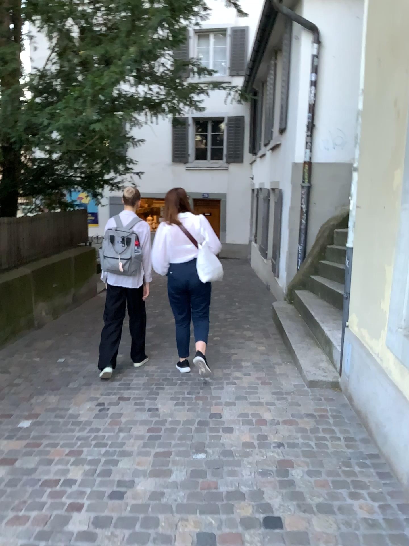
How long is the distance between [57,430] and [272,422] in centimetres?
146

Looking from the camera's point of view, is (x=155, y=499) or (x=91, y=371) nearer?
(x=155, y=499)

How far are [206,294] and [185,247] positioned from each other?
0.48 meters

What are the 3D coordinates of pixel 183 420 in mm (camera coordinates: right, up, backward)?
(-143, -1071, -3174)

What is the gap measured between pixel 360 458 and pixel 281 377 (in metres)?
1.34

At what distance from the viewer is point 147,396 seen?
3604mm

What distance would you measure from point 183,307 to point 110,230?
3.05 feet

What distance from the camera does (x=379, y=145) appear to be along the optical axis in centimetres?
294

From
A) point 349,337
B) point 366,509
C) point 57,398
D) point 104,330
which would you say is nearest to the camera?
point 366,509

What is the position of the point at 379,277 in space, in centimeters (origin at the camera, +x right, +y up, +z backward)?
(116, -7, -300)

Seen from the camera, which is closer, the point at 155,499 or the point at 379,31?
the point at 155,499

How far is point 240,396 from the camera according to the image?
355 cm

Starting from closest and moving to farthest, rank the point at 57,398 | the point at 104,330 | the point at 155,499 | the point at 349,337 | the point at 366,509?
the point at 366,509 < the point at 155,499 < the point at 349,337 < the point at 57,398 < the point at 104,330

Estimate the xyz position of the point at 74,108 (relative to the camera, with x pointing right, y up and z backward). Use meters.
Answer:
(-1.09, 1.33, -3.82)

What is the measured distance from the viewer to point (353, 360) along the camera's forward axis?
3.20 meters

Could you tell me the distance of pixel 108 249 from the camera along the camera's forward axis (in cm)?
397

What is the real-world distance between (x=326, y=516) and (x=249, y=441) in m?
0.77

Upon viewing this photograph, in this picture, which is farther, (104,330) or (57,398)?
(104,330)

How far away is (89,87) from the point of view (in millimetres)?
3812

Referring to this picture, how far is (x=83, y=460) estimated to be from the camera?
2691mm

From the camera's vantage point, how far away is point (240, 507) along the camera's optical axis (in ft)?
7.29

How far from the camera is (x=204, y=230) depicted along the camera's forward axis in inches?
153

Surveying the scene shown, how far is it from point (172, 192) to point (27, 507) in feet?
8.42
